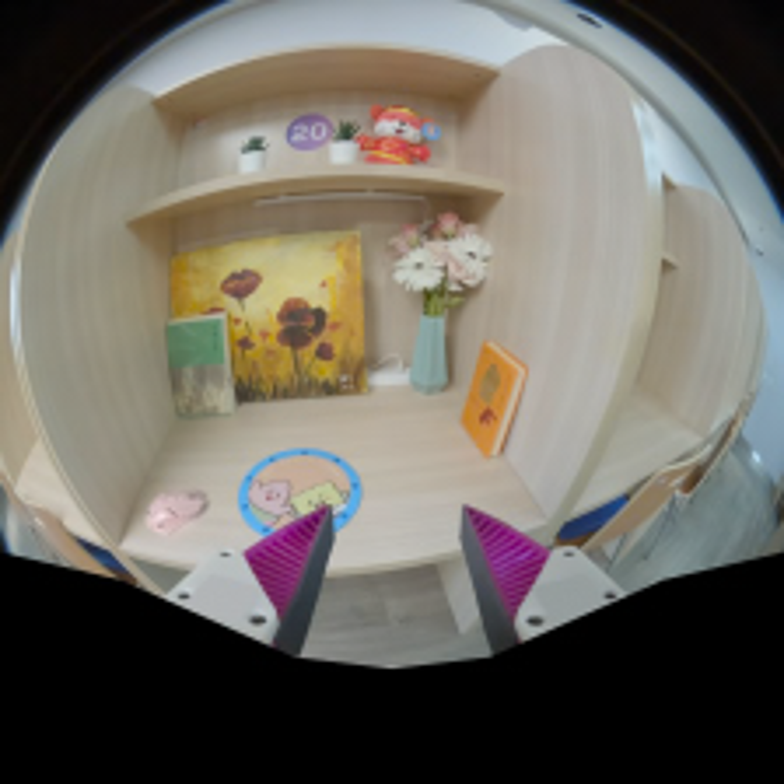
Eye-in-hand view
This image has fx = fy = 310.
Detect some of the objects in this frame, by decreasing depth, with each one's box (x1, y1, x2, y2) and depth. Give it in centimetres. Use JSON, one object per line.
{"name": "white power strip", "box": [368, 368, 410, 388], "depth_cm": 81.5}
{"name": "teal vase", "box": [410, 315, 448, 396], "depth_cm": 73.2}
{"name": "yellow flower painting", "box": [172, 231, 368, 402], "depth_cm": 66.4}
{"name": "green book", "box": [168, 312, 234, 416], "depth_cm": 63.1}
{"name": "flower bouquet", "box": [388, 214, 494, 392], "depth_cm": 57.5}
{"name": "orange book", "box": [462, 343, 528, 458], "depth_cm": 53.3}
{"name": "red plush toy", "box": [357, 105, 430, 164], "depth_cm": 48.0}
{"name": "small potted plant", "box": [329, 119, 360, 164], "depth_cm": 41.0}
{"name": "small potted plant", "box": [238, 136, 270, 172], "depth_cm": 38.5}

